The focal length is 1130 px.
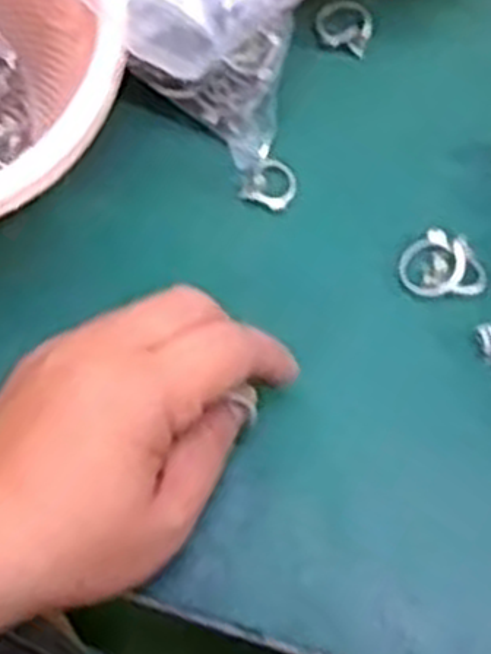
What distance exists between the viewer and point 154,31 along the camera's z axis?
0.402 metres

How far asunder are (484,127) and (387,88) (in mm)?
41

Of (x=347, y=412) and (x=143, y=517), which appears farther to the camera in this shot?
(x=347, y=412)

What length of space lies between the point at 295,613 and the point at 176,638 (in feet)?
2.329

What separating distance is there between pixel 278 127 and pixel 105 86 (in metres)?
0.107

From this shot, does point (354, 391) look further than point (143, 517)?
Yes

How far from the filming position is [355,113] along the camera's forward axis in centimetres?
43.6

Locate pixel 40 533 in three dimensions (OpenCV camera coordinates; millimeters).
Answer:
(-59, 59, 333)

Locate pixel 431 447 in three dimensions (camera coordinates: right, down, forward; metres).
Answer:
(0.065, 0.041, 0.400)

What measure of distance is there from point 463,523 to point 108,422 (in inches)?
5.23

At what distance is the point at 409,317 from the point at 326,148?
74 millimetres

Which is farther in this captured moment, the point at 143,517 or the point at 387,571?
the point at 387,571

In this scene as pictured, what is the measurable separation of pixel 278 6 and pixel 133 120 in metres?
0.070

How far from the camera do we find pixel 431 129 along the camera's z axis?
436 mm

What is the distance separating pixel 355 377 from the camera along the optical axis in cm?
40.5

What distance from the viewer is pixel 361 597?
0.383 meters

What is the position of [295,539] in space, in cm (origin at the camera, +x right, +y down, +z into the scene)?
(1.7, 7.0, 38.7)

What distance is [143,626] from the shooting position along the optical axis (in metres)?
1.053

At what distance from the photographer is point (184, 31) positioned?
40.1cm

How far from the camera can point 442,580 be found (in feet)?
1.267

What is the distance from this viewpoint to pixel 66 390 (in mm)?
339
